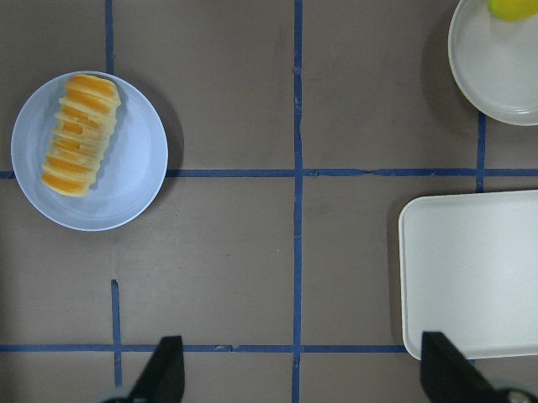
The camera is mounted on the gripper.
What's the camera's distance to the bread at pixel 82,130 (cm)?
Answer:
46.9cm.
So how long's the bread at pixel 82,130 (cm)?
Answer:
14.9cm.
